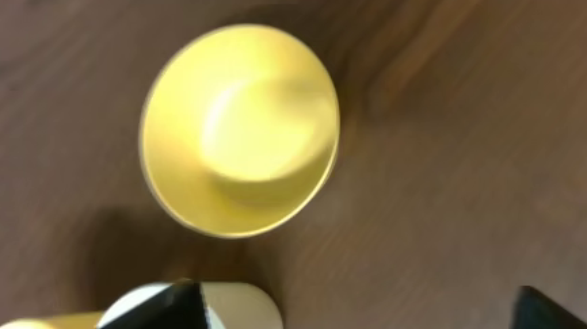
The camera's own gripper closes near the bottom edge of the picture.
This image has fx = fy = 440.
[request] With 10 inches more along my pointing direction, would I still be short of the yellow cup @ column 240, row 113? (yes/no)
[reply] no
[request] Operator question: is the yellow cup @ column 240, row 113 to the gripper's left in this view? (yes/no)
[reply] yes
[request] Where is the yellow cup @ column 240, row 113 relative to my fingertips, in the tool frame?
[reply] left: 3.0 inches; down: 0.9 inches; forward: 8.2 inches
